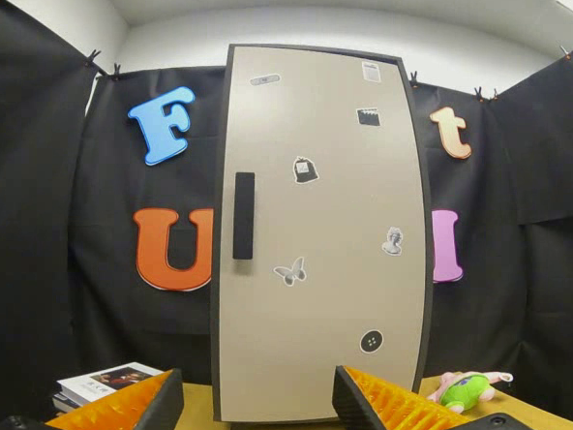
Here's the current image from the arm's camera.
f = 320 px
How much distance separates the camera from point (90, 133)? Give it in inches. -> 38.3 in
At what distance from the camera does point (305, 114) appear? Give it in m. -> 0.527 m
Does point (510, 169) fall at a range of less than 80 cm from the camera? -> No
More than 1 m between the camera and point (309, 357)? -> No
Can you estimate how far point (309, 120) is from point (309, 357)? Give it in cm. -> 44.9 cm
